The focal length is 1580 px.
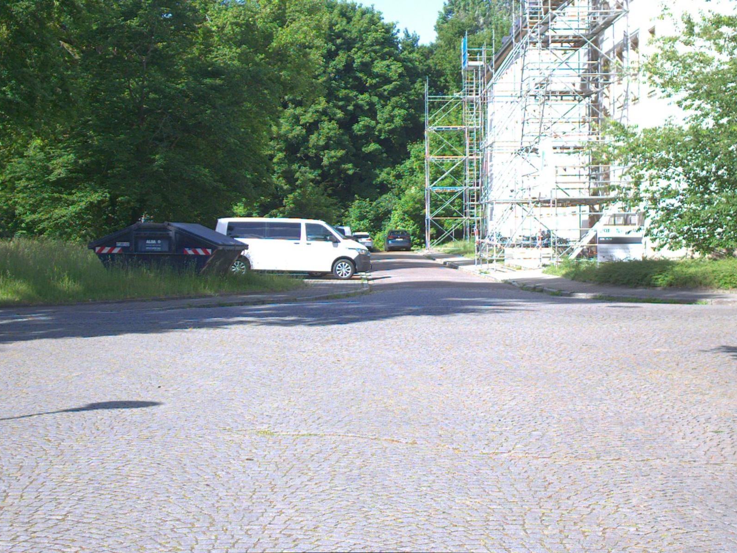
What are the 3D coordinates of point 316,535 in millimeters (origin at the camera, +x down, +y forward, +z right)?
(1256, 7722, -253)

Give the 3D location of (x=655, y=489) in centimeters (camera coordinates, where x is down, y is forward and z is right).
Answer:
(122, 915, 166)

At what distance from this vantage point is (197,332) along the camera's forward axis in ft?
70.9

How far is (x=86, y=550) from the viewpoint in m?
7.38

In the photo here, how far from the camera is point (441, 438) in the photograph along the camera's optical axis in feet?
35.9

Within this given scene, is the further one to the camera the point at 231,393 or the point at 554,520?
the point at 231,393

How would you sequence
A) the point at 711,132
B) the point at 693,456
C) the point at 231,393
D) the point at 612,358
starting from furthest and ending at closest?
the point at 711,132 → the point at 612,358 → the point at 231,393 → the point at 693,456

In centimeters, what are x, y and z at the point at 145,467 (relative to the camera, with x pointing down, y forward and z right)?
(118, 978, -138)

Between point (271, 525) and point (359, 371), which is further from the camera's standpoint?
point (359, 371)

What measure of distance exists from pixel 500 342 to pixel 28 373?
20.3ft

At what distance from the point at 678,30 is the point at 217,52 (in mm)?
42541

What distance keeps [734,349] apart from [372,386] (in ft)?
20.5

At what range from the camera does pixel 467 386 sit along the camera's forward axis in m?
14.5

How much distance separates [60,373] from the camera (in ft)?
53.0

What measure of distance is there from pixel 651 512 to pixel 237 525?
2181mm

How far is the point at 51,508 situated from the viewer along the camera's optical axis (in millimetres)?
8630

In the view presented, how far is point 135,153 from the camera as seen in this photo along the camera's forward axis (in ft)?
213

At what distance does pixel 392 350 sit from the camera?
1856 centimetres

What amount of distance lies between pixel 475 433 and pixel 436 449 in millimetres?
819

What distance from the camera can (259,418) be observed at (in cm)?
1217

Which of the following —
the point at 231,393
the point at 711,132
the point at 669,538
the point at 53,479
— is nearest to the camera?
the point at 669,538

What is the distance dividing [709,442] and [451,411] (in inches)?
92.2

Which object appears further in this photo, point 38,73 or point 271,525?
point 38,73
